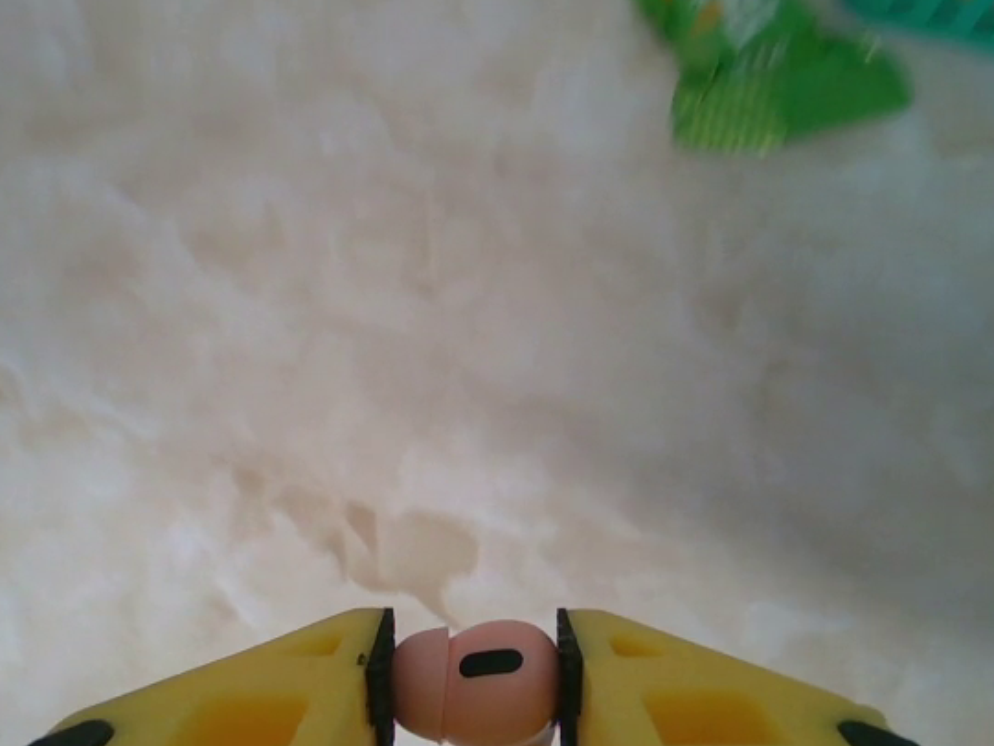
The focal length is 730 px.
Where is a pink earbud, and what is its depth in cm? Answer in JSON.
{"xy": [480, 688], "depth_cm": 8.3}
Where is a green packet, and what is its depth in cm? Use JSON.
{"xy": [770, 79], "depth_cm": 19.2}
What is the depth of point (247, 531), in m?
0.208
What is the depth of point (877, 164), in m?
0.202
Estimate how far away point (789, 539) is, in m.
0.184
